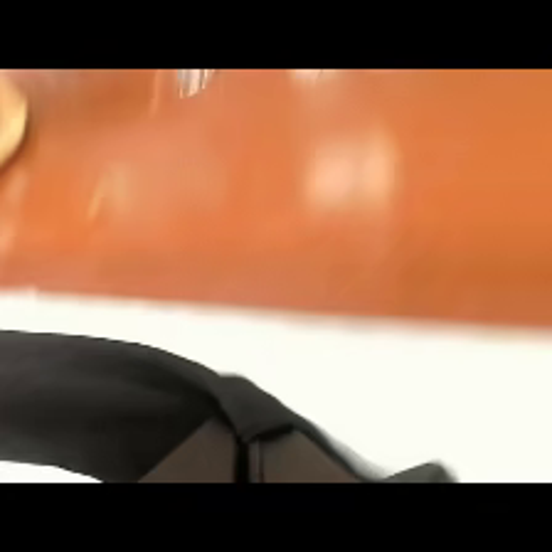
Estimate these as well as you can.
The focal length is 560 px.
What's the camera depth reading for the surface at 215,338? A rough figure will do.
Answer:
Depth: 79 cm.
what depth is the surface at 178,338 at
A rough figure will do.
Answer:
The depth is 81 cm.
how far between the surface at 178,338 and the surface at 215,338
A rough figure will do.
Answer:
Straight line: 6 cm.
